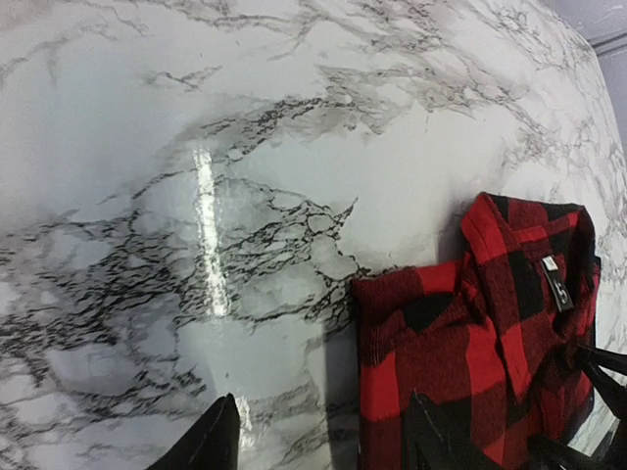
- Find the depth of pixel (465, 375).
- approximately 0.135 m
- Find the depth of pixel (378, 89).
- approximately 0.167 m
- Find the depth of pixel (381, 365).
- approximately 0.124 m
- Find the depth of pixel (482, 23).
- approximately 0.221 m
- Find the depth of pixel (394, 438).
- approximately 0.120 m
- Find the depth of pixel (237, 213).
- approximately 0.134 m
